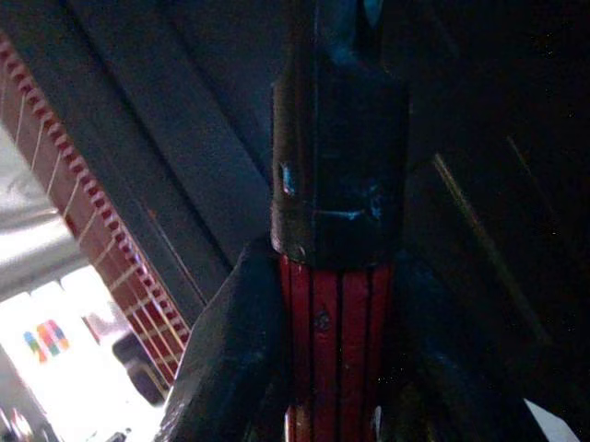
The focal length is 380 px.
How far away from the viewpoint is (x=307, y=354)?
0.067m

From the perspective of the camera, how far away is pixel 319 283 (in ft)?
0.205

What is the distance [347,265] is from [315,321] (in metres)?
0.012

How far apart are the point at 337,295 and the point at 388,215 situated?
16 millimetres

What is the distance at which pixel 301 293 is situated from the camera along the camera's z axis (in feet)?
0.210

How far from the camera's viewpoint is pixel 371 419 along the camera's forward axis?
72 millimetres

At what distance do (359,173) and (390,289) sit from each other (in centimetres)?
2.2

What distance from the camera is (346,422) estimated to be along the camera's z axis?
72 millimetres

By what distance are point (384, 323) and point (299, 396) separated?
23mm

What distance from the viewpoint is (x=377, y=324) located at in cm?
6.5

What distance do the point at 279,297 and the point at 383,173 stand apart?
27mm

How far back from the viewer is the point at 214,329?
61 millimetres

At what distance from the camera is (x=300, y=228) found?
61mm

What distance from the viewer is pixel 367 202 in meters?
0.058

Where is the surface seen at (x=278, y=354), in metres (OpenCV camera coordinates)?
(-0.003, 0.022, 0.061)

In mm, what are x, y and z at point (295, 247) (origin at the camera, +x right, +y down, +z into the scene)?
(0, 5, 62)

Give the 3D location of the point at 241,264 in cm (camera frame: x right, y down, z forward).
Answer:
(-1.0, 0.9, 7.2)

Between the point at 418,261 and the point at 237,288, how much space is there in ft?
0.111
